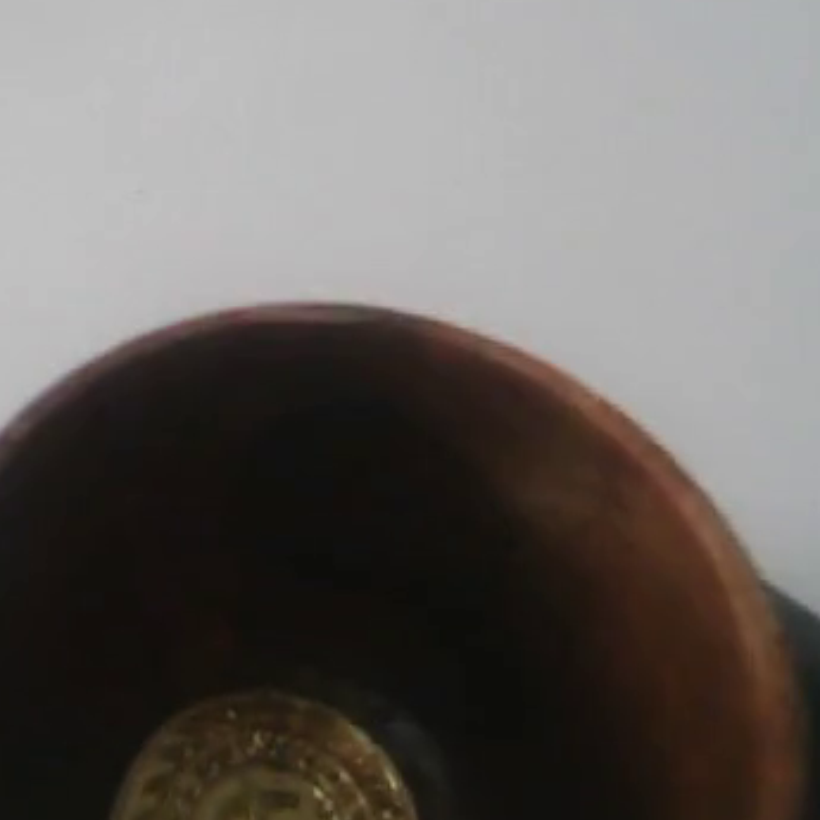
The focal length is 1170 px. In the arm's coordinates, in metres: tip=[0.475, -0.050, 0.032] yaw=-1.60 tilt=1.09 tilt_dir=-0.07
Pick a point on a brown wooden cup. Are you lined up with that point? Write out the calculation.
Brown wooden cup: pixel (495, 509)
Where the gripper would land if lowered vertically: (270, 623)
Error right in the image ≈ 0.020 m
Error up in the image ≈ 0.005 m
Image right, in the arm's axes = (cos(yaw), sin(yaw)) = (cos(-1.60), sin(-1.60)) = (-0.029, -1.000)
Image up, in the arm's axes = (-sin(yaw), cos(yaw)) = (1.000, -0.029)
Move = error right · image right + error up · image up = 0.020 · (-0.029, -1.000) + 0.005 · (1.000, -0.029) = (0.004, -0.020) m
Target = tip + move = (0.475, -0.050) + (0.004, -0.020) = (0.479, -0.070) m
Distance to move = √(0.004² + (-0.020)²) = 0.02040 m
Lined up (within 0.02 m)? 0.02040 ≥ 0.02, so no
